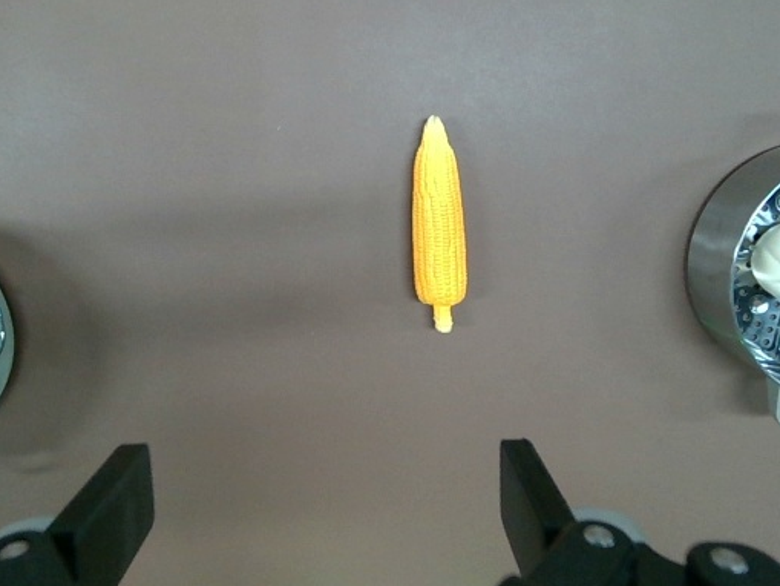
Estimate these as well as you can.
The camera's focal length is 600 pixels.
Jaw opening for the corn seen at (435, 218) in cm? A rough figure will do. 5 cm.
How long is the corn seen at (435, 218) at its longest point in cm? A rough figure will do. 21 cm.
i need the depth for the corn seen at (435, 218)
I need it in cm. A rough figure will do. 56 cm.
